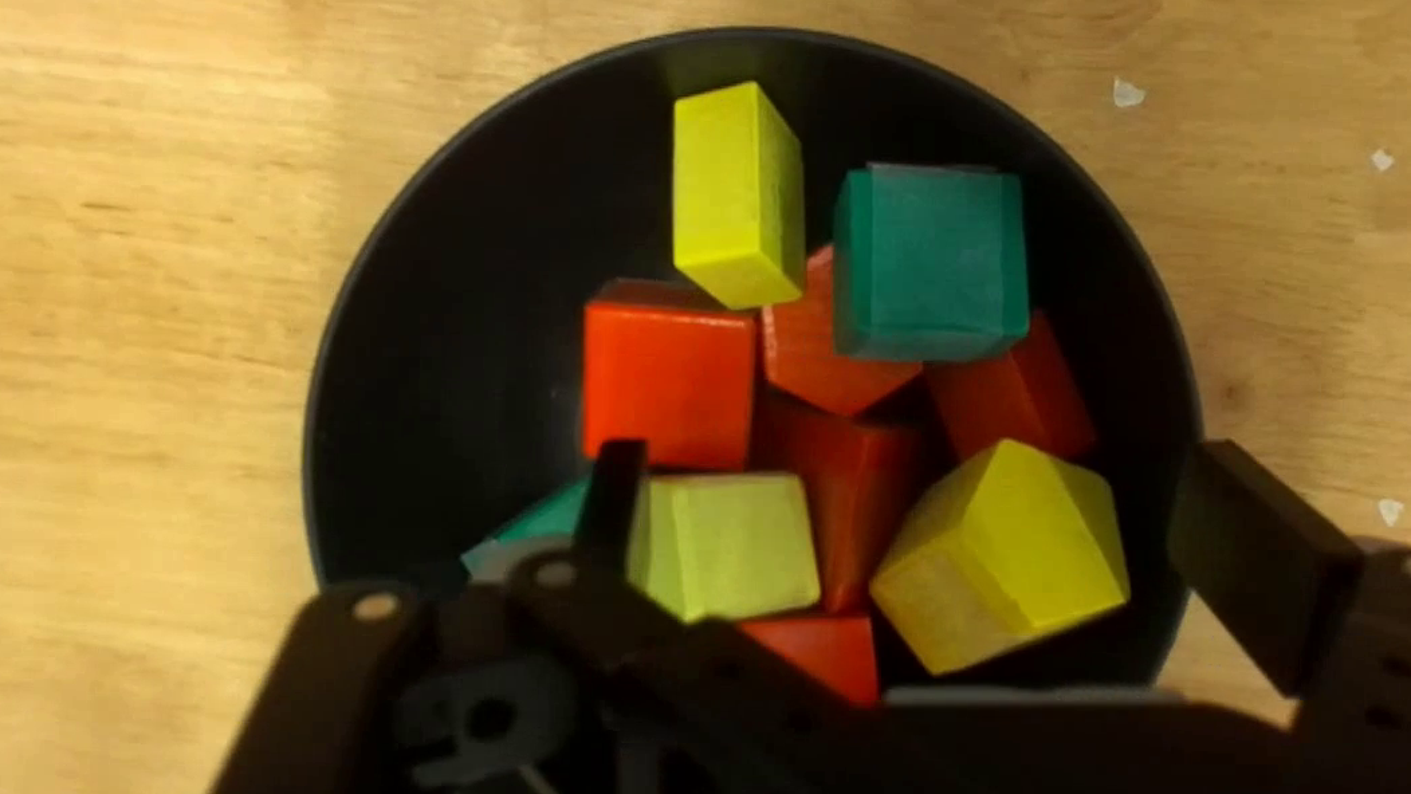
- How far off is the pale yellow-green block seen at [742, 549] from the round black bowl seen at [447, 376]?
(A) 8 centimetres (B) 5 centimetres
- (A)
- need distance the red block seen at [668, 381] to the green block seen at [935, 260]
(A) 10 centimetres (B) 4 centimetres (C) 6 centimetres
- (C)
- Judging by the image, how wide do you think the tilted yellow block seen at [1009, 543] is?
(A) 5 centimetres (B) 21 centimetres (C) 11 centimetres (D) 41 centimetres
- (A)
